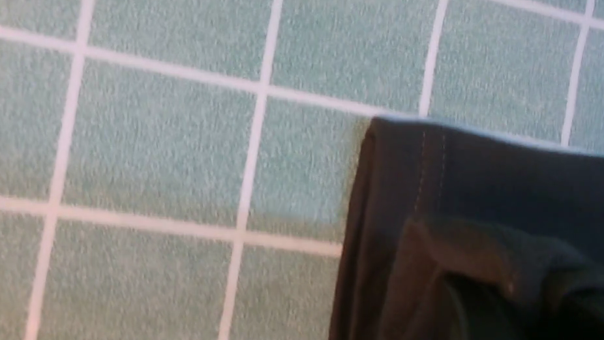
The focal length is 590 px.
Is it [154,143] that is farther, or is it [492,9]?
[492,9]

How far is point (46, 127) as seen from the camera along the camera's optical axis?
0.14m

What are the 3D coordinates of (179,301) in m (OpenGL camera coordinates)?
(-0.031, -0.033, -0.148)

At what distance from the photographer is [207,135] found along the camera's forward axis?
0.491ft

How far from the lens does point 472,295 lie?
10.2 cm

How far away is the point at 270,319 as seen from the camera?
0.508 ft

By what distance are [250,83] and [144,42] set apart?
28 mm

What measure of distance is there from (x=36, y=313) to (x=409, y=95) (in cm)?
11.1

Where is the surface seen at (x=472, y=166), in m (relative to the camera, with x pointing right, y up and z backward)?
(0.047, 0.001, -0.166)

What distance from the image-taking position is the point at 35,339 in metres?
0.14

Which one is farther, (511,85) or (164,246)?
(511,85)

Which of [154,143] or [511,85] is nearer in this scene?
[154,143]

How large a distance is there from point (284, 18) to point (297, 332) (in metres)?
0.08

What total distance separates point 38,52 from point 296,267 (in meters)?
0.08

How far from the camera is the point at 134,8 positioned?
0.14m

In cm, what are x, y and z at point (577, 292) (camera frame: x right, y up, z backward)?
(4.8, -2.1, -10.5)

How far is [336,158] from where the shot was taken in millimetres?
159

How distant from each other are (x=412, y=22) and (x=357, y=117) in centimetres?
3.1

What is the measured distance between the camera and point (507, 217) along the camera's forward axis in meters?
0.17

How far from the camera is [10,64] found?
0.14m

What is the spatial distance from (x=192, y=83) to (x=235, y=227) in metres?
0.04
